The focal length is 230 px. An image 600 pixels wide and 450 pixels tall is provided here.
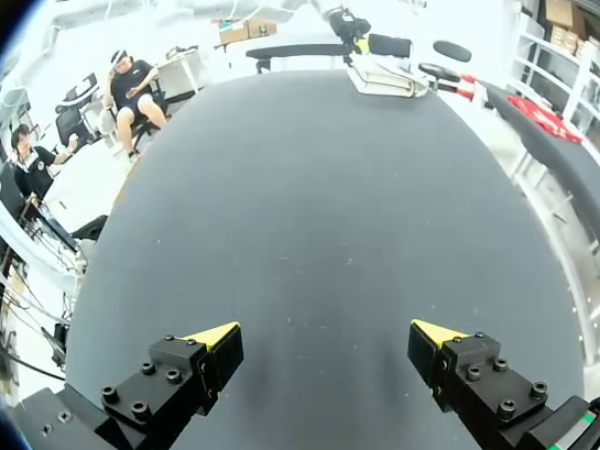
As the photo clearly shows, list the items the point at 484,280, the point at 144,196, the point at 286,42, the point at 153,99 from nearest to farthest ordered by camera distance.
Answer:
the point at 484,280
the point at 144,196
the point at 286,42
the point at 153,99

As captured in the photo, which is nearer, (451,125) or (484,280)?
(484,280)

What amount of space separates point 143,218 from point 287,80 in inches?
19.86

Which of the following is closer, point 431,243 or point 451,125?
point 431,243

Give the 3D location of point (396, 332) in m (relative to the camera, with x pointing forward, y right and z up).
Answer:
(0.168, 0.080, -0.091)

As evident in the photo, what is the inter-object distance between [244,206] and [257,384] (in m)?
0.19

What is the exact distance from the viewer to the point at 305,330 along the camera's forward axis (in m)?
0.18

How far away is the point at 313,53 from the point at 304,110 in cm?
104.0

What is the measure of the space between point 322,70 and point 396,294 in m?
0.69

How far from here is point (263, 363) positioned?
0.16 m

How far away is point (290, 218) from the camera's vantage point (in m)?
0.25

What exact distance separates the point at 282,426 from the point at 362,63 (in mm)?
680

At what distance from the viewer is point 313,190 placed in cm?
27.5

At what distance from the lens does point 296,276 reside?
209 mm

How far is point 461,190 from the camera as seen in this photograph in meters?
0.26

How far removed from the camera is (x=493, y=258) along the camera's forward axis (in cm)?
19.8

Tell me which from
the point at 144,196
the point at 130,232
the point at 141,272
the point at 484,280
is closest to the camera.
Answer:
the point at 484,280

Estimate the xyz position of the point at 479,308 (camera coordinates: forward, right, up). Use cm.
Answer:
(16.7, 17.4, -8.1)

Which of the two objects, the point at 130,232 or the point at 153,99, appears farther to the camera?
the point at 153,99

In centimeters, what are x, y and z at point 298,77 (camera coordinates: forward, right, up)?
(56.8, -1.4, 41.9)

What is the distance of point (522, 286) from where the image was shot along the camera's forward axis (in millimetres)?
169

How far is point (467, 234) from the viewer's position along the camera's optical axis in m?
0.22

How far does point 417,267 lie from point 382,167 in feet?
0.50
